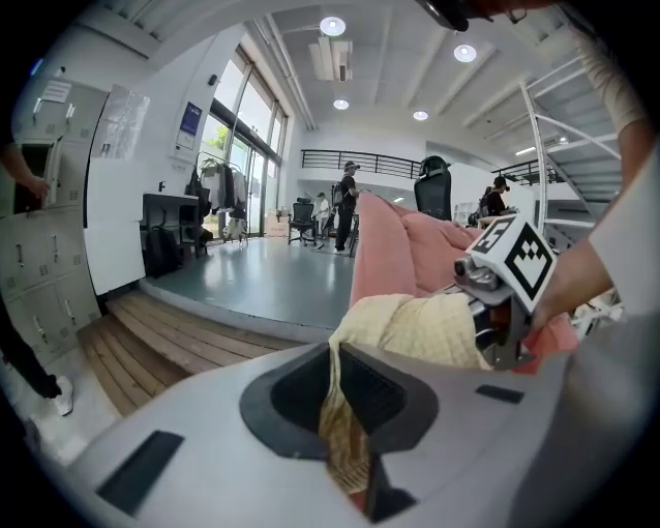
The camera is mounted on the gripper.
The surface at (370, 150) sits 5.39 metres from the camera.
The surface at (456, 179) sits 4.37 metres from the camera.
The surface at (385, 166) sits 5.55 metres from the camera.
